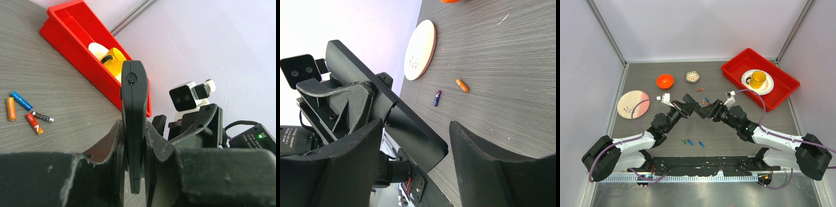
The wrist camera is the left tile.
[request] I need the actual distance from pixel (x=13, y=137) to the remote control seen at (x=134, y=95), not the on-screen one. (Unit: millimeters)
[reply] roughly 278 mm
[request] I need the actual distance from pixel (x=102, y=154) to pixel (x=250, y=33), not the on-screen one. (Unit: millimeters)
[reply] roughly 784 mm
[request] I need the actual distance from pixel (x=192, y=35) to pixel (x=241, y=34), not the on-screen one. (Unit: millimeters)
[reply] roughly 186 mm
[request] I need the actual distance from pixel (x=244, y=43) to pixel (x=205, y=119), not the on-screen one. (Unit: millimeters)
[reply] roughly 621 mm
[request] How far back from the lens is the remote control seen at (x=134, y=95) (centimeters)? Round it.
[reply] 8 cm, roughly.
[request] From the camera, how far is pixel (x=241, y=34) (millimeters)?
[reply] Roughly 658 mm.
